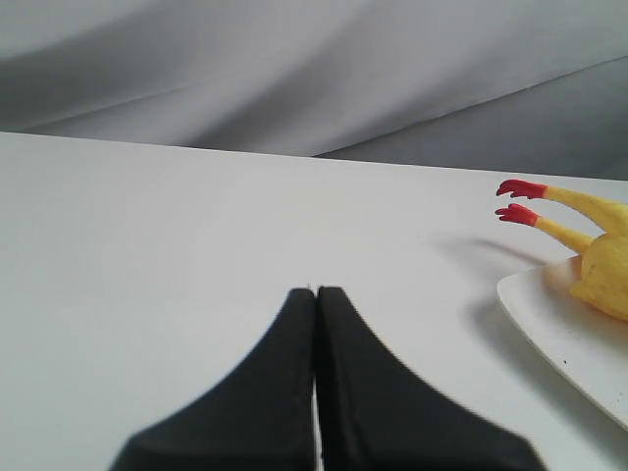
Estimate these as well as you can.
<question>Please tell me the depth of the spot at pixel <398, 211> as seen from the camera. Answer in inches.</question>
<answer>About 21.5 in.</answer>
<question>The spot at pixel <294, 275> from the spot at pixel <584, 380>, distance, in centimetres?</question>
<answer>About 23.0 cm.</answer>
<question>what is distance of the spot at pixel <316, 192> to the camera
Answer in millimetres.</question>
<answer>About 572 mm.</answer>
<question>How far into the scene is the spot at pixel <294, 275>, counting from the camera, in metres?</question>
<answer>About 0.427 m.</answer>
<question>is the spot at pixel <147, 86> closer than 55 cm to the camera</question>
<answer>Nope.</answer>
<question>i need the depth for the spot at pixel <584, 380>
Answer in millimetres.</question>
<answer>About 337 mm.</answer>
